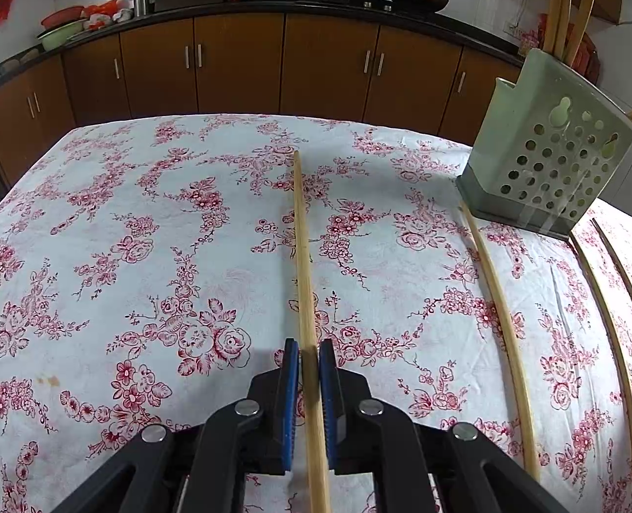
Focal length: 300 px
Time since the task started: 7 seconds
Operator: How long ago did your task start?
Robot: The task started 7 seconds ago.
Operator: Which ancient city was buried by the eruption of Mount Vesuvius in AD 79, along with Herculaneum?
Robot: Pompeii was buried by that eruption.
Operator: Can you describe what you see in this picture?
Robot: My two dark gripper fingers are around a long wooden stick on a table with a floral cloth, with more sticks and a pale green perforated holder to the right and brown cabinets behind.
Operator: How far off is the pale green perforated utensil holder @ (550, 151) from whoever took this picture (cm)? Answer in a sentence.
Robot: From the viewpoint of this photo, the pale green perforated utensil holder @ (550, 151) is 16.4 cm away.
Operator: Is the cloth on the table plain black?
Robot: No, it is white with a red floral pattern.
